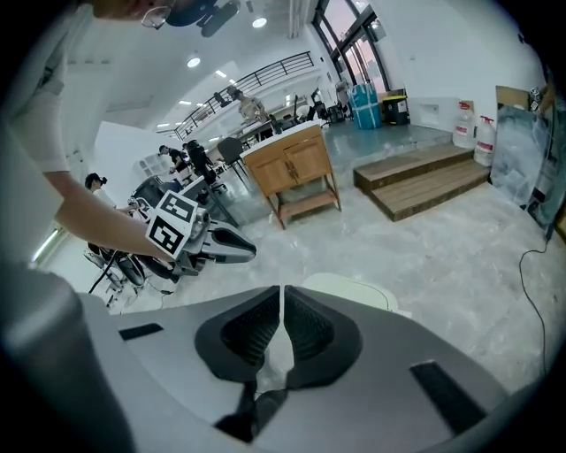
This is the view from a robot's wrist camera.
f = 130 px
<question>the depth at the surface at [187, 257], in cm? Answer in a sentence.</question>
<answer>From the lens, the surface at [187, 257] is about 19.9 centimetres away.</answer>
<question>Hey, which is nearer the camera, the surface at [345, 109] or the surface at [197, 289]? Answer in a sentence.</question>
<answer>Comparing the surface at [345, 109] with the surface at [197, 289], the nearer to the camera is the surface at [197, 289].</answer>
<question>What's the depth of the surface at [335, 103] in this frame, in cm? Answer in a sentence.</question>
<answer>The distance from the camera to the surface at [335, 103] is 402.2 centimetres.</answer>
<question>How distant is the surface at [312, 270] from the surface at [179, 129], in cm? Answer in a sentence.</question>
<answer>Between the surface at [179, 129] and the surface at [312, 270], the distance is 903.3 centimetres.</answer>
<question>Say whether the surface at [179, 129] is located less than 200 centimetres from the camera that shot this. (Y/N)</question>
<answer>N</answer>
<question>What distance separates the surface at [286, 180] from the camera, in cm? Answer in a sentence.</question>
<answer>In camera coordinates, the surface at [286, 180] has a depth of 100.3 centimetres.</answer>
